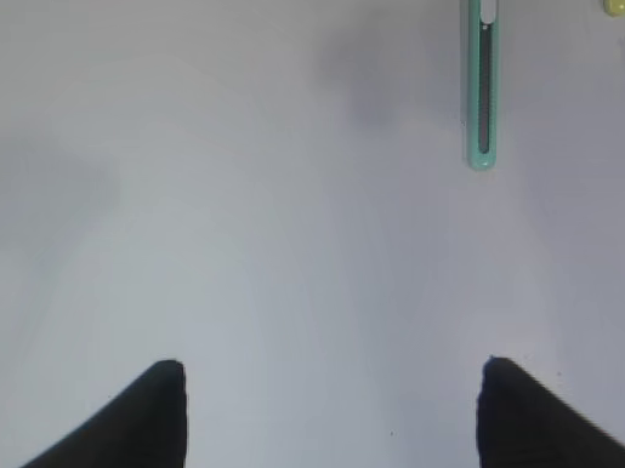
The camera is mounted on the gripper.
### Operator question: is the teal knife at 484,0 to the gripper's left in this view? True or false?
False

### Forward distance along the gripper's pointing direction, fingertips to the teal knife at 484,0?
About 10.1 in

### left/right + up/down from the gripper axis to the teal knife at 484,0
Right 3.4 in, then up 3.1 in

